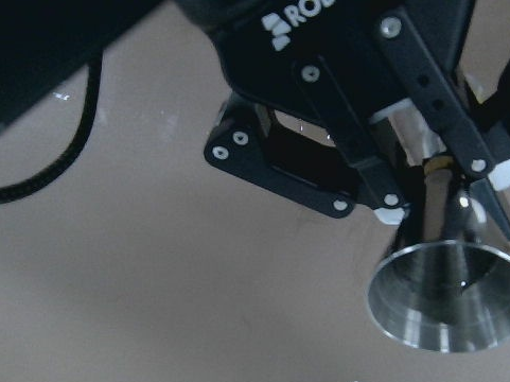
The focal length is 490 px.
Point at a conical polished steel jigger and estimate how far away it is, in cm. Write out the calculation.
Location: (453, 291)
Opposite edges: (426, 348), (490, 216)
Apparent size = sqrt((490 - 426)^2 + (348 - 216)^2) = 147 px
Real size ≈ 5.1 cm
Depth = focal length * real size / apparent size = 490 * 5.1 / 147 = 17.0 cm
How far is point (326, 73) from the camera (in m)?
0.157
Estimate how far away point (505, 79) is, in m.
0.179
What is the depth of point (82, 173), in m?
0.453
